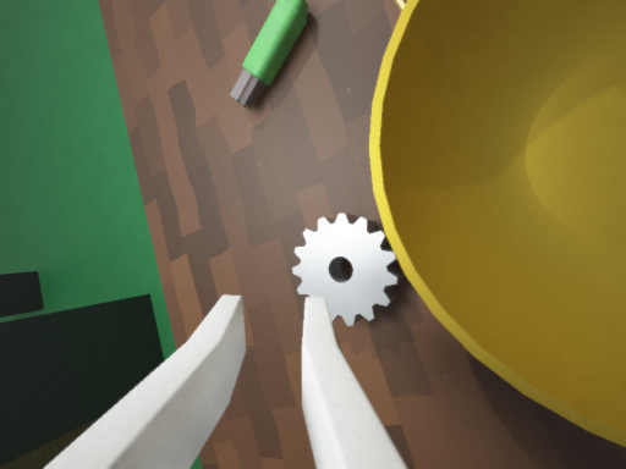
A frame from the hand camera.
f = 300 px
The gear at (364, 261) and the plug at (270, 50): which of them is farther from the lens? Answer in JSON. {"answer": "plug"}
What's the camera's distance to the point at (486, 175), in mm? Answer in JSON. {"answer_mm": 106}
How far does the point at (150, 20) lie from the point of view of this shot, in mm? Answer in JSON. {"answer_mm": 198}
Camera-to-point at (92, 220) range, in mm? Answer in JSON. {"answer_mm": 1575}
